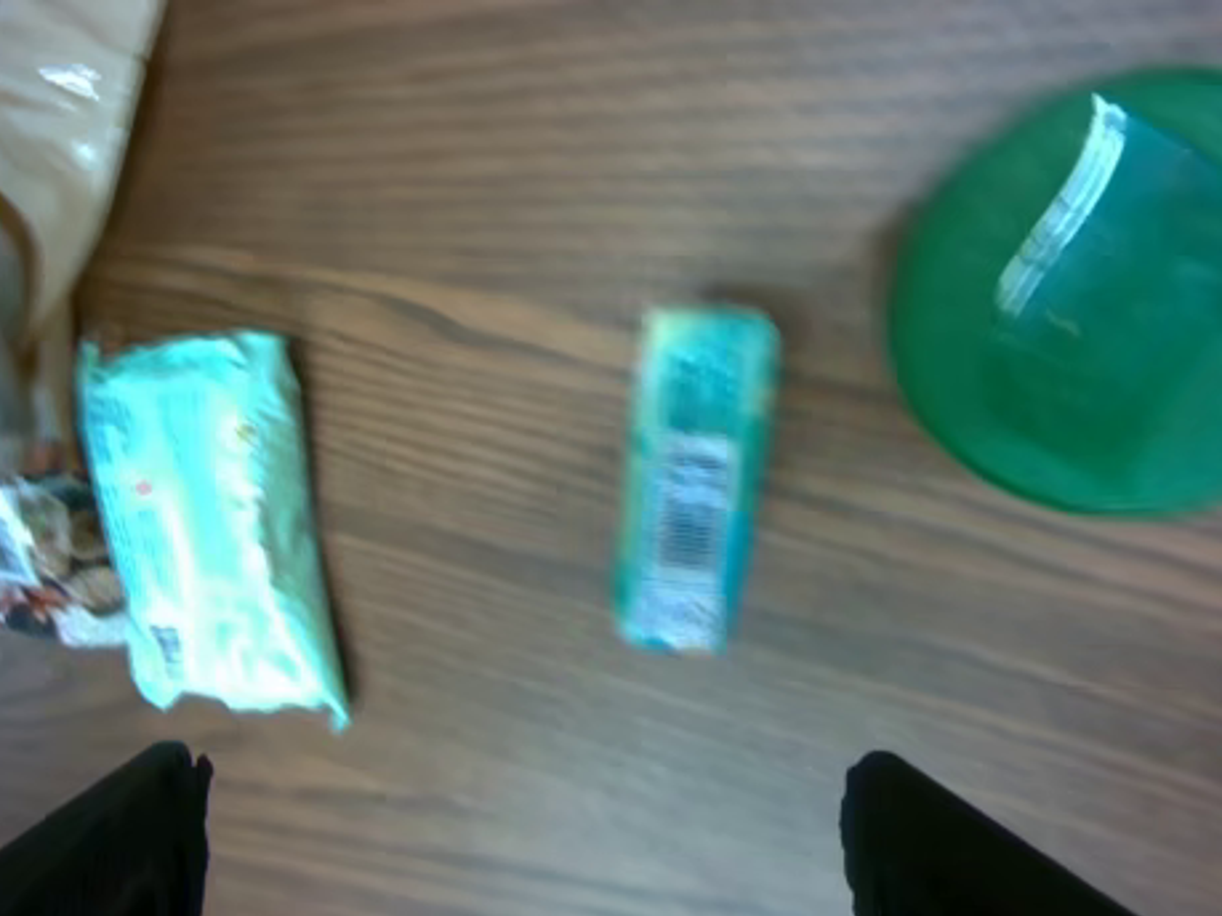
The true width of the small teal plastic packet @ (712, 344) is 2.8 centimetres.
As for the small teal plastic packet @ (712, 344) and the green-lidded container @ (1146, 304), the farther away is the small teal plastic packet.
